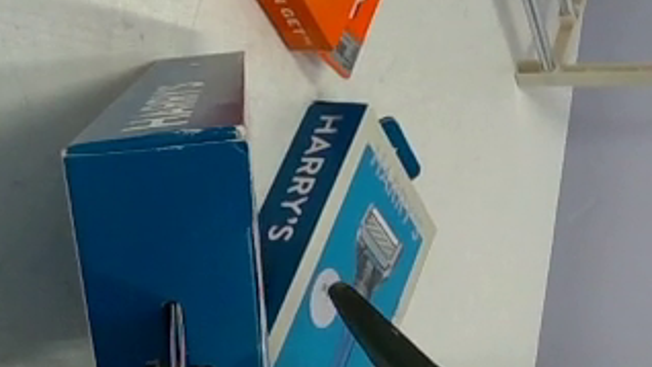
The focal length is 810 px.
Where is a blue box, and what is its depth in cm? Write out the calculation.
Location: (158, 171)
Endpoints: (81, 267), (257, 252)
Size in pixels = √((257 - 81)² + (267 - 252)²) = 177 px
Actual size ≈ 3.2 cm
Distance from the camera = focal length × actual size / size in pixels = 810 × 3.2 / 177 = 14.6 cm
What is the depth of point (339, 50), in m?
0.390
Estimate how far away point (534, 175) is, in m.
0.711
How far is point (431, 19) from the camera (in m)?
0.507
